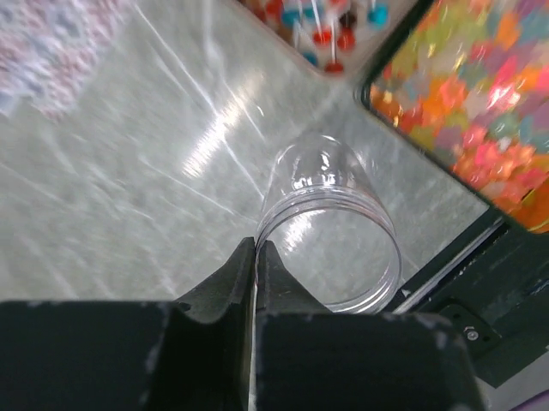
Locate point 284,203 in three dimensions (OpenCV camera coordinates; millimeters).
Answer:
(5, -2, 147)

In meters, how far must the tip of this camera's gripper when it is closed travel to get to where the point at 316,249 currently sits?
0.172

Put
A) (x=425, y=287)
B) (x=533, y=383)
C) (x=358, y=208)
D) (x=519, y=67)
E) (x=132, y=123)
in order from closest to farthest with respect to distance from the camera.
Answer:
(x=358, y=208)
(x=519, y=67)
(x=132, y=123)
(x=425, y=287)
(x=533, y=383)

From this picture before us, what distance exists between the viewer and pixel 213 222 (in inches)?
12.32

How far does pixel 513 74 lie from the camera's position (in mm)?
241

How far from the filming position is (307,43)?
247mm

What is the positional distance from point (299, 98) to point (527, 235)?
9.12 inches

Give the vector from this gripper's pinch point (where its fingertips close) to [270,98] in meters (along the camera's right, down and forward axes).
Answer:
(0.004, -0.107, 0.122)

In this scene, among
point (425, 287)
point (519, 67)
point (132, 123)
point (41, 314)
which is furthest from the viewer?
point (425, 287)

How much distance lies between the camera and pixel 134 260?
334 millimetres

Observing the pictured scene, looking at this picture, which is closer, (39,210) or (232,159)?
(232,159)

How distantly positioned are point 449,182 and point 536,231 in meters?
0.071

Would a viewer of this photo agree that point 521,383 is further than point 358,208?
Yes

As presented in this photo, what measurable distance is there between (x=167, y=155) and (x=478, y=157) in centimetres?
25.7

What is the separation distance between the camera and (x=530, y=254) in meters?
0.294

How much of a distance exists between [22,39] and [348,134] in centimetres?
27.8

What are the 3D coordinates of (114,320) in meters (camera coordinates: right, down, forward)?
(-0.016, 0.011, 0.033)

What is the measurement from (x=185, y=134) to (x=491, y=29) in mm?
242

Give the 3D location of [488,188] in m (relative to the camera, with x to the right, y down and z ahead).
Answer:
(0.175, -0.015, 0.270)

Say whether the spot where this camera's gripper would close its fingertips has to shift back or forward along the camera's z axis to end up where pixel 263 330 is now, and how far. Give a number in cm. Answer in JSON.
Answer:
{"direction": "back", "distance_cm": 11.6}

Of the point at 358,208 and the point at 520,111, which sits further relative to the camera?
the point at 520,111

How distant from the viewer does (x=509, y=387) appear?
0.341 meters

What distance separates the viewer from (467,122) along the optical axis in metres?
0.253

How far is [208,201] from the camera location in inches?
12.06

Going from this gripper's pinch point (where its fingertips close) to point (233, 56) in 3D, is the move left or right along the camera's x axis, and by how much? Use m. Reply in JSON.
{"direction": "left", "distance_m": 0.025}

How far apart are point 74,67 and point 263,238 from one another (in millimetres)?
248

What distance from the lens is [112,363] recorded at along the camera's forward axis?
0.030 metres
